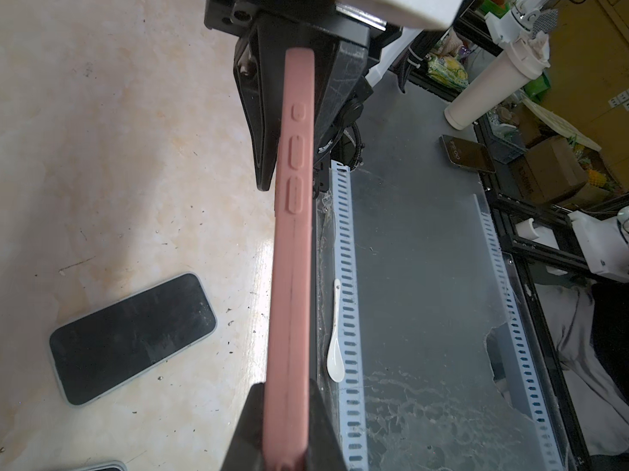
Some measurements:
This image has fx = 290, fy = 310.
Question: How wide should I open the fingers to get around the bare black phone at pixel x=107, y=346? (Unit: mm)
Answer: Maybe 71 mm.

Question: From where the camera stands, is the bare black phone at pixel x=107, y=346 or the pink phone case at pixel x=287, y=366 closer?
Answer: The pink phone case.

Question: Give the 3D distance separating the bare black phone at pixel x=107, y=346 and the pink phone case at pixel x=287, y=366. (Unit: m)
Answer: 0.283 m

